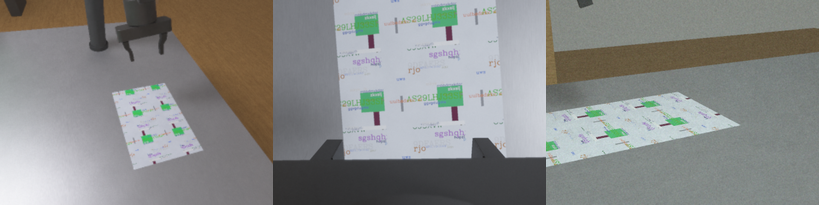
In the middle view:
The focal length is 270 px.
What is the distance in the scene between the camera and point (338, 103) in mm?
363

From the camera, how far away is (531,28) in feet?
1.08

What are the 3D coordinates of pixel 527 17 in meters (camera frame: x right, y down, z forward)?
(0.145, -0.104, 0.329)

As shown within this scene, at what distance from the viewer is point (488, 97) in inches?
13.25

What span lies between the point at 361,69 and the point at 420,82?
0.08m

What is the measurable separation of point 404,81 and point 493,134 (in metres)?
0.13

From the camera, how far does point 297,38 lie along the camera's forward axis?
37.0 centimetres

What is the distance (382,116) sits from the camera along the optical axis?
13.99 inches

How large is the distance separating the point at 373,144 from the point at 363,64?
4.23 inches

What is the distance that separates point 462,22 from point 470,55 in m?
0.04

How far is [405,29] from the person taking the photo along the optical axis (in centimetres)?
34.9

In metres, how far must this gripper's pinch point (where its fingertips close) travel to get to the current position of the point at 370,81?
0.22

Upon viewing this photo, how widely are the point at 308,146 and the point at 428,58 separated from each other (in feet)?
0.67

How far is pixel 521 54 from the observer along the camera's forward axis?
33.1 centimetres

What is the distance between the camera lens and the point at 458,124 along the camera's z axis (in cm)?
34.2

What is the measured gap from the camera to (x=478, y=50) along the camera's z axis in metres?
0.34

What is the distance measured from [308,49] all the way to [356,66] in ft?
0.24

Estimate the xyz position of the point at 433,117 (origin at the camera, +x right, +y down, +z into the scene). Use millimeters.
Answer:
(32, 19, 346)

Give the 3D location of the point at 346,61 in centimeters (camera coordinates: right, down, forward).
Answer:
(-8.5, -5.6, 36.1)
